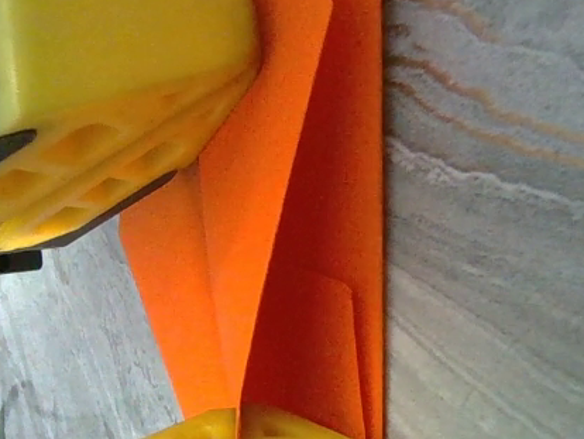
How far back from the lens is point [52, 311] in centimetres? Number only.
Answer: 23.1
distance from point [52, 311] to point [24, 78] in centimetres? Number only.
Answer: 19.1
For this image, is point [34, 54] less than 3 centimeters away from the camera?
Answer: no
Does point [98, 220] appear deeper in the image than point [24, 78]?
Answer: yes
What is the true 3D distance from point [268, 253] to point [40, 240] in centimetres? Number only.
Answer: 4.9
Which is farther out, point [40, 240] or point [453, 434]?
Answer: point [40, 240]
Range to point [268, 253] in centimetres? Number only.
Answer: 9.4
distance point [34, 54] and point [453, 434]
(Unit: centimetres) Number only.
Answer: 7.1
